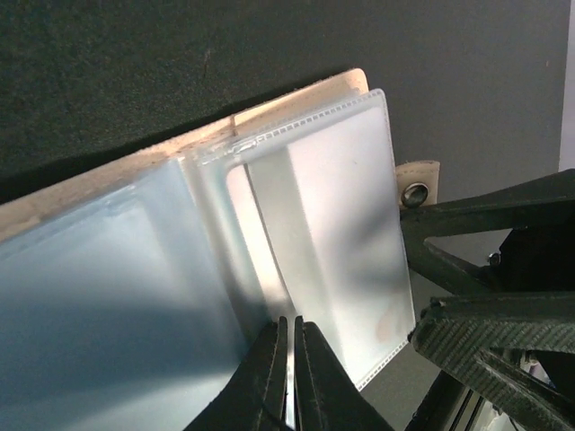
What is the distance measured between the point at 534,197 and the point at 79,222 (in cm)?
13.4

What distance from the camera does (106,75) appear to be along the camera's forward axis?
6.3 cm

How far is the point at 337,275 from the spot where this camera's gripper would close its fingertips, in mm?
25

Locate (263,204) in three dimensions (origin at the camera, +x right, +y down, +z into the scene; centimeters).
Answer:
(-0.6, -0.3, 8.7)

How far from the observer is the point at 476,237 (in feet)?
0.762

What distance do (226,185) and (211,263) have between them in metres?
0.018

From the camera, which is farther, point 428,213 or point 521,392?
point 428,213

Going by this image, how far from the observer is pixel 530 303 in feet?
0.275

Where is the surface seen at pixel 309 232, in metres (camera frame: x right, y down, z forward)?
(0.006, 0.004, 0.099)

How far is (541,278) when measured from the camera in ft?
0.447

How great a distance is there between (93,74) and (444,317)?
0.300 feet

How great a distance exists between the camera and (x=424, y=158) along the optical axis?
0.162 metres

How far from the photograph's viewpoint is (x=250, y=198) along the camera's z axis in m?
0.085

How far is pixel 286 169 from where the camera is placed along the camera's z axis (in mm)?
90

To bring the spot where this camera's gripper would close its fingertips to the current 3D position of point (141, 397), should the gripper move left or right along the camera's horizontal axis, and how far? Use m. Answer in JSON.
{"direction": "left", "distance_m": 0.032}

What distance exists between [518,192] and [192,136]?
0.112 m

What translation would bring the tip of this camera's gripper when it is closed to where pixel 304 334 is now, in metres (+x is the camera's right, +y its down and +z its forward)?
(0.003, -0.005, -0.011)

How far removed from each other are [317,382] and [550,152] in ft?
1.575

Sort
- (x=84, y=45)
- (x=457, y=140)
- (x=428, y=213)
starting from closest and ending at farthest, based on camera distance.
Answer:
(x=84, y=45) < (x=428, y=213) < (x=457, y=140)

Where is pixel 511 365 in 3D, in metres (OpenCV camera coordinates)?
(0.063, 0.041, 0.098)

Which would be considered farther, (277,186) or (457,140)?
(457,140)

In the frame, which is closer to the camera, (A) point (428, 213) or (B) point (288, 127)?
(B) point (288, 127)

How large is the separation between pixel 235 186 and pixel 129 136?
0.025 m

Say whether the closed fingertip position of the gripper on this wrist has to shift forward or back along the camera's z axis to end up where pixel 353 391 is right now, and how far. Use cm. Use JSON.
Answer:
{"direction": "back", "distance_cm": 3.7}

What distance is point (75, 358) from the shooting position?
64 mm

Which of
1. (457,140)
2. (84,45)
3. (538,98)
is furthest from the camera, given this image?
(538,98)

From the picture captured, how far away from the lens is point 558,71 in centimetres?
39.8
